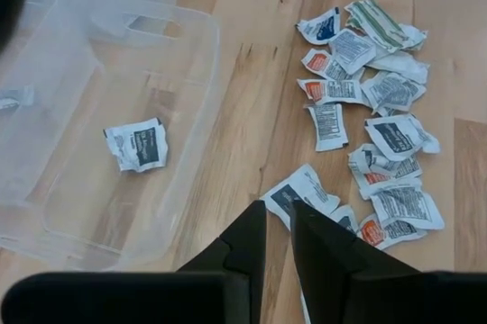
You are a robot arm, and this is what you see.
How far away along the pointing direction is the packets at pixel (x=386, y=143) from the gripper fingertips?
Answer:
~0.146 metres
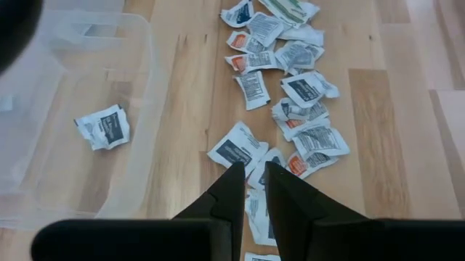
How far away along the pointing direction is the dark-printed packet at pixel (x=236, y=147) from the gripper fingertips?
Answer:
~0.136 metres
